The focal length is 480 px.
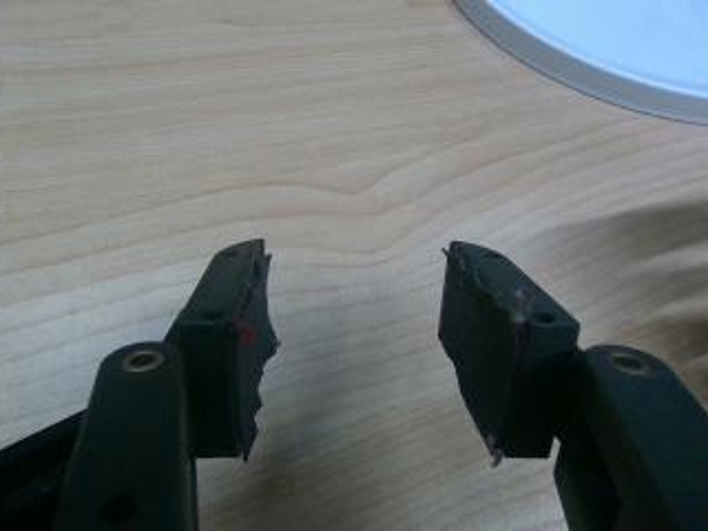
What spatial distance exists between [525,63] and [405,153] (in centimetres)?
8.6

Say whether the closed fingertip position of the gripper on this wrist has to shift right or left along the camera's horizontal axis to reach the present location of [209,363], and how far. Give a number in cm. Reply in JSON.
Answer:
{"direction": "left", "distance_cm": 2.2}

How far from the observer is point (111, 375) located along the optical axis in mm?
65

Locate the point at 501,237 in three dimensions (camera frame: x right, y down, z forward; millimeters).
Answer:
(49, -9, 167)

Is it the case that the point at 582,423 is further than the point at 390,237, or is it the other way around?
the point at 390,237

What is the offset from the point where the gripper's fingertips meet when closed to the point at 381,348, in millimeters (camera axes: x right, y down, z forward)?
(8, 16, 25)

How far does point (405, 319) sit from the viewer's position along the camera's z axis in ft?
0.476

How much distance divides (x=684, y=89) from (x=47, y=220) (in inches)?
9.75

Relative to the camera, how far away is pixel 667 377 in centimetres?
6.9

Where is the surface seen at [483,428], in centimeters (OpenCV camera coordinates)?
(2.3, 2.9, 8.8)

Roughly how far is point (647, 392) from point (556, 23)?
20.9cm

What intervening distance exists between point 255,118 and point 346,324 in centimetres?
9.1

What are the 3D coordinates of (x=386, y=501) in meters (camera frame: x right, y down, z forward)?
(0.008, 0.057, 0.117)

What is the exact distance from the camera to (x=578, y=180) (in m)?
0.188

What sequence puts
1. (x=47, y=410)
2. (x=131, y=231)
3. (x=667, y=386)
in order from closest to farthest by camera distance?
(x=667, y=386) → (x=47, y=410) → (x=131, y=231)

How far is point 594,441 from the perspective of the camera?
0.068 m

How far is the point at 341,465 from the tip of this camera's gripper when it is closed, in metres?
0.043

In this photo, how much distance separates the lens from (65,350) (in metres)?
0.124

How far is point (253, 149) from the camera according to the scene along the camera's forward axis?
173mm

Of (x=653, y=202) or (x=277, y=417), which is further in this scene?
(x=653, y=202)

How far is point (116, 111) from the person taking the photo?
0.174 m

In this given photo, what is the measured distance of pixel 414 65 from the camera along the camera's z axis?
21.3 cm

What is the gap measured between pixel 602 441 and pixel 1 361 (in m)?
0.137

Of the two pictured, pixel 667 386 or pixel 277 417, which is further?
pixel 277 417

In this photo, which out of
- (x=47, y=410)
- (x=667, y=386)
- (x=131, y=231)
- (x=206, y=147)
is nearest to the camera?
(x=667, y=386)

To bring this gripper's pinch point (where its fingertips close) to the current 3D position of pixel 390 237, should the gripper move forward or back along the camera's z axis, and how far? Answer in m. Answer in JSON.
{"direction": "forward", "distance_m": 0.046}
